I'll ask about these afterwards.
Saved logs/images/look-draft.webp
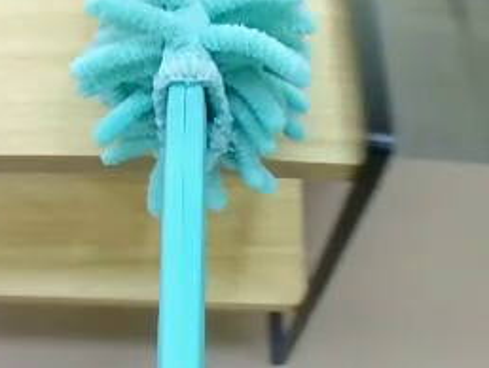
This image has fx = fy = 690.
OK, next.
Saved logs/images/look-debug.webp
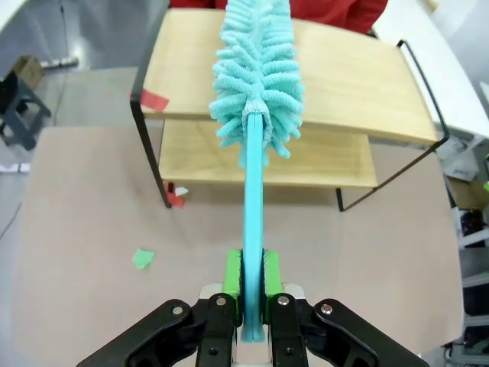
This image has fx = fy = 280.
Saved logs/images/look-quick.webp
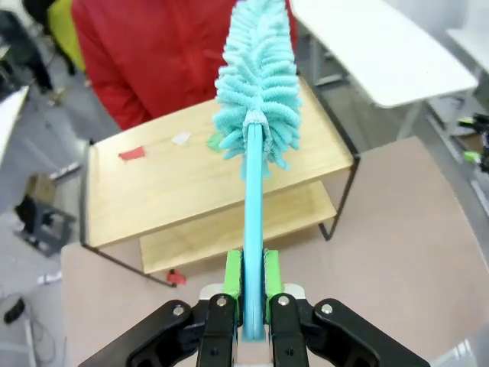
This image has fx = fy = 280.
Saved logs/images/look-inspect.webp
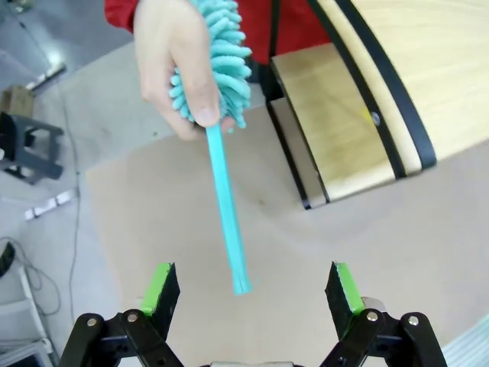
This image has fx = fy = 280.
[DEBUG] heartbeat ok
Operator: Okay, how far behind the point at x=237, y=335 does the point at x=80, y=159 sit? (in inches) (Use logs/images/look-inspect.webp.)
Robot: Approximately 39 inches
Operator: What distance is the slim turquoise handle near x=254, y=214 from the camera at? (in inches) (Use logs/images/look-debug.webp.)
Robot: Approximately 6 inches
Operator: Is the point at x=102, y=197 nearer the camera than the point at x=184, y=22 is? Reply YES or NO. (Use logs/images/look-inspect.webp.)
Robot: NO
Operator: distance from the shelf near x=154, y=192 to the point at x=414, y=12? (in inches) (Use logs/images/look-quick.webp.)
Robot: Approximately 72 inches
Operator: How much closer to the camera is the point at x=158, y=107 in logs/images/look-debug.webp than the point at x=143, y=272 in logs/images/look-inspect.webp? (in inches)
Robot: 8 inches
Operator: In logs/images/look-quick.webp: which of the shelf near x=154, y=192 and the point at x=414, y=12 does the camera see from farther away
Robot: The point at x=414, y=12
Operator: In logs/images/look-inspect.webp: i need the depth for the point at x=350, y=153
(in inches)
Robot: Approximately 13 inches
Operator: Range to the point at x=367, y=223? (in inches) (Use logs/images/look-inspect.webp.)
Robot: Approximately 18 inches
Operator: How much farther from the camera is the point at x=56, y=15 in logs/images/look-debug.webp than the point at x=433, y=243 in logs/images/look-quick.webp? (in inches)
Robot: 53 inches
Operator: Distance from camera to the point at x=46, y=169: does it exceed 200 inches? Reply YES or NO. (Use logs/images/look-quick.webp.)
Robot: NO
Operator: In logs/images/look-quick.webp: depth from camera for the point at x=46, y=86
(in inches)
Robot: Approximately 98 inches
